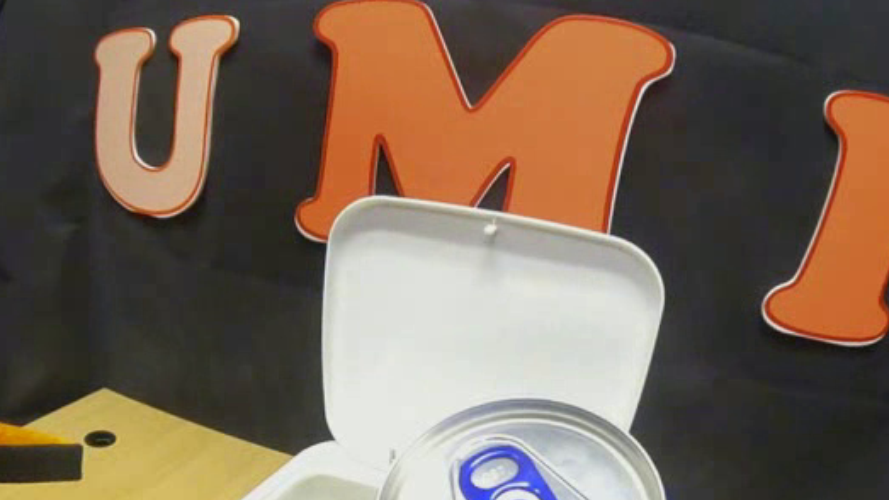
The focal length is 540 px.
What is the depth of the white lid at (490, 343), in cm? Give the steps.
True size ≈ 19.3 cm
Edges: (323, 323), (649, 363)
Apparent size = √((649 - 323)² + (363 - 323)²) = 328 px
Depth = focal length · true size / apparent size = 540 · 19.3 / 328 = 31.8 cm
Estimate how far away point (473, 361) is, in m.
0.31
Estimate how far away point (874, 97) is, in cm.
39.5
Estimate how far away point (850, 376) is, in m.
0.53
